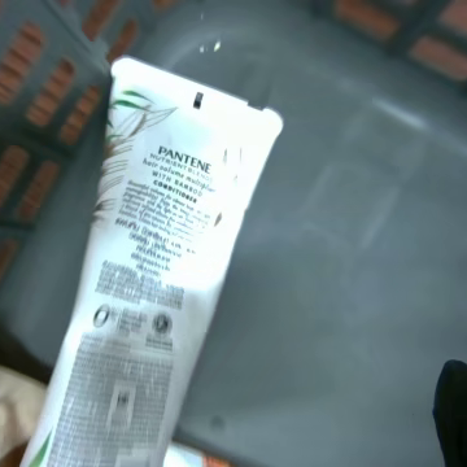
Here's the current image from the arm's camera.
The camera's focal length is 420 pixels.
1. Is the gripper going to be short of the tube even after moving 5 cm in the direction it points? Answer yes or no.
yes
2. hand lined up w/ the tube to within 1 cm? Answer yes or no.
no
